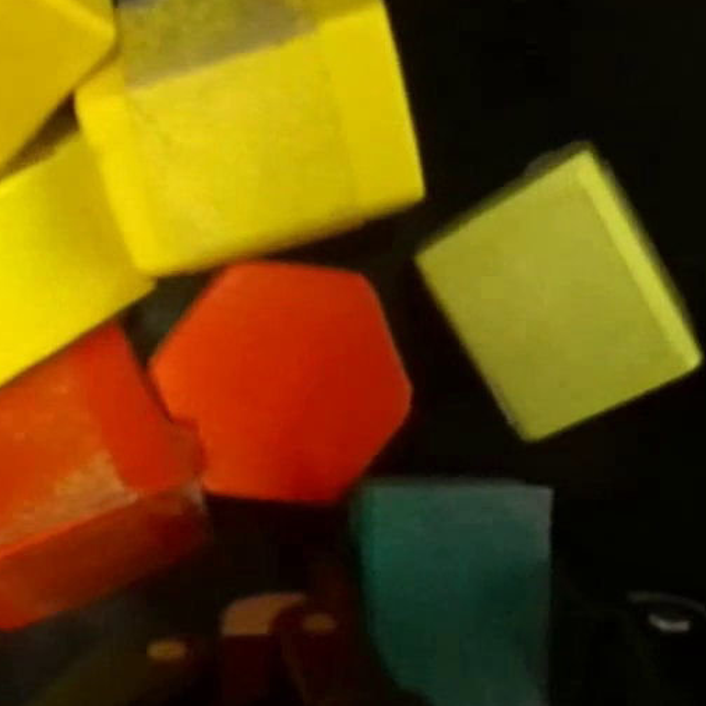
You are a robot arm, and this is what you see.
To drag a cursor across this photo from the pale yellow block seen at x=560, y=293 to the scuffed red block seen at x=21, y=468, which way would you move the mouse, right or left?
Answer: left
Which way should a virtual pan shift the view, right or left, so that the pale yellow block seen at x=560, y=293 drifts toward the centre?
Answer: right
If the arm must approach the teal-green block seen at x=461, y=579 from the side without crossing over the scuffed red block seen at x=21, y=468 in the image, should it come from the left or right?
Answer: right
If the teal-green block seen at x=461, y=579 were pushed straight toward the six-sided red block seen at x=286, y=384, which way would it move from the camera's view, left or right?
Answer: left
